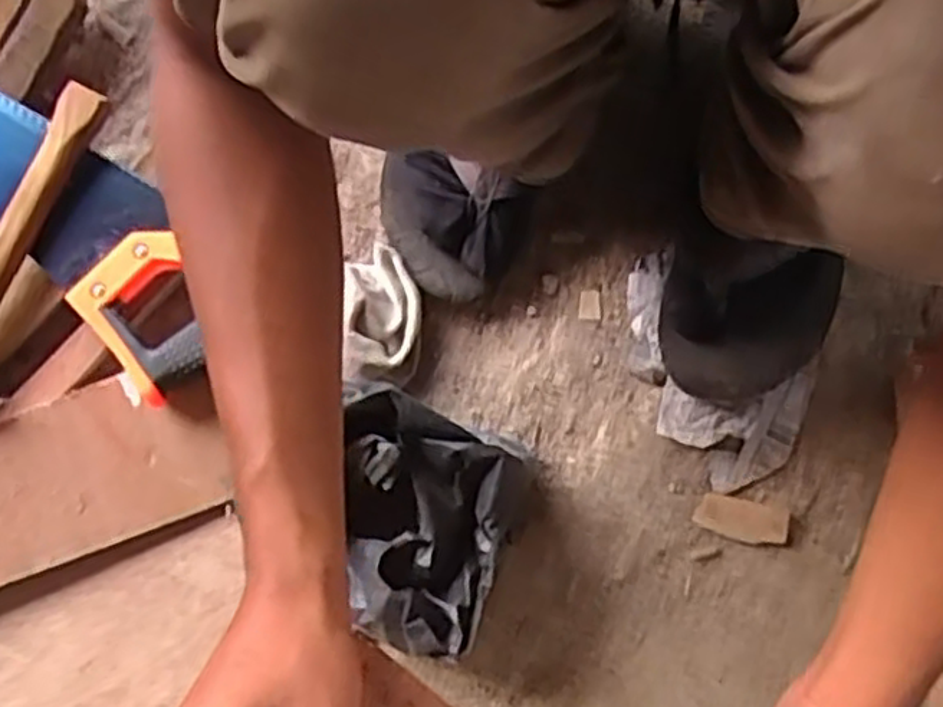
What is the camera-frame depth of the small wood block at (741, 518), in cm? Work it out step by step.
Opposite edges: (694, 510), (789, 532)
Physical span across the line of sight: about 6.7 cm
Span in pixels = sqrt((789 - 694)^2 + (532 - 510)^2) = 98 px
Focal length: about 910 px
Depth = focal length * physical span / span in pixels = 910 * 6.7 / 98 = 62.2 cm
